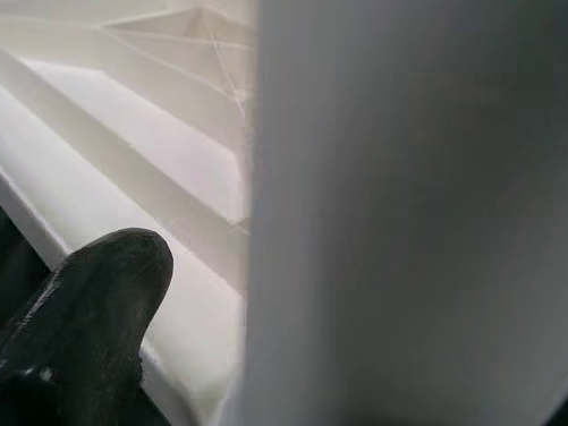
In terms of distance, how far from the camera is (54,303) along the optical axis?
0.064m

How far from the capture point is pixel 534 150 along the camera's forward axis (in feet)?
0.247

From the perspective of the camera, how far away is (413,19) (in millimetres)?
70

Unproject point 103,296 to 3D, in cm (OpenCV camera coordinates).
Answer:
(-2.7, 1.2, 6.7)

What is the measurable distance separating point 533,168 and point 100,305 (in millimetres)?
71

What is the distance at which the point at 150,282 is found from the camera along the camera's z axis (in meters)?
0.081

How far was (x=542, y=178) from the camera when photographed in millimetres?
76

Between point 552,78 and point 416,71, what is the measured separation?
0.81 inches

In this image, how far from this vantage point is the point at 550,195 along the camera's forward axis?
0.255ft

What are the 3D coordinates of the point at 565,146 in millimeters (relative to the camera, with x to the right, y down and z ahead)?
(45, -11, 74)

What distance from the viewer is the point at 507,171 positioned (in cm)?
7.8

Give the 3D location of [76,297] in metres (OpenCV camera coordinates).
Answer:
(-0.030, 0.012, 0.064)

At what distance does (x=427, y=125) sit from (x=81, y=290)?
0.066 metres

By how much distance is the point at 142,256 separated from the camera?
3.19 inches

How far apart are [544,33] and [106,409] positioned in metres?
0.085

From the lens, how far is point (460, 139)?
0.082 m

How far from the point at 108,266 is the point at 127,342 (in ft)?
0.040

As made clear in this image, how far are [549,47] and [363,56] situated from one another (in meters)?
0.029
